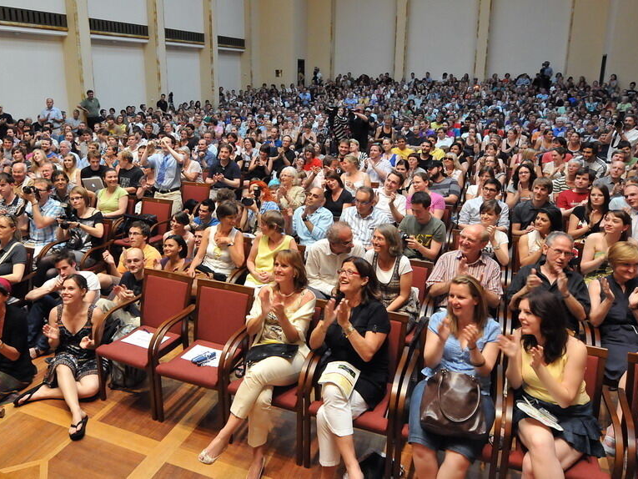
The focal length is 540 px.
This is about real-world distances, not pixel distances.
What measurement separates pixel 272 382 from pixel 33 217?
11.4ft

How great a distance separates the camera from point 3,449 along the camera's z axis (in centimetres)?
301

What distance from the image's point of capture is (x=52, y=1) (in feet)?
42.1

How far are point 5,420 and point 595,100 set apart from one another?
17.3m

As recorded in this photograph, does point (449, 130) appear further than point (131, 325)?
Yes

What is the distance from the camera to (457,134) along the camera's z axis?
11.7 meters

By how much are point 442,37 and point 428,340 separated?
2145cm

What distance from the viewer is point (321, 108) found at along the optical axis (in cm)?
1652

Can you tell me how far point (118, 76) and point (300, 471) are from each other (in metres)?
15.1

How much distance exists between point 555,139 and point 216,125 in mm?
7630

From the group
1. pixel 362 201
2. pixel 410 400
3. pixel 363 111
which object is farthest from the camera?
pixel 363 111

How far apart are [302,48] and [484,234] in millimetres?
21218

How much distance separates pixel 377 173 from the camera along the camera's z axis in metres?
7.10

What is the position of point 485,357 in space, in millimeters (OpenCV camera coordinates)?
(826, 587, 2741)

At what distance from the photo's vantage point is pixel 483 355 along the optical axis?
9.05ft

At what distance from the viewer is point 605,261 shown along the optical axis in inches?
153

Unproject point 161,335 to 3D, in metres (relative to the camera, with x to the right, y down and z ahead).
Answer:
(-0.97, 0.60, 3.28)

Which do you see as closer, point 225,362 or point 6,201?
point 225,362

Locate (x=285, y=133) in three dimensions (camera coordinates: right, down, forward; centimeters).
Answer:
(-67, -209, 1068)

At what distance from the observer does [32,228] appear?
202 inches

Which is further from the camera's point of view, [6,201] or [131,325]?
[6,201]

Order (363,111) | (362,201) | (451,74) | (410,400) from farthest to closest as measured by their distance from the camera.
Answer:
(451,74), (363,111), (362,201), (410,400)

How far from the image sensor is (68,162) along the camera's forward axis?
6.59m
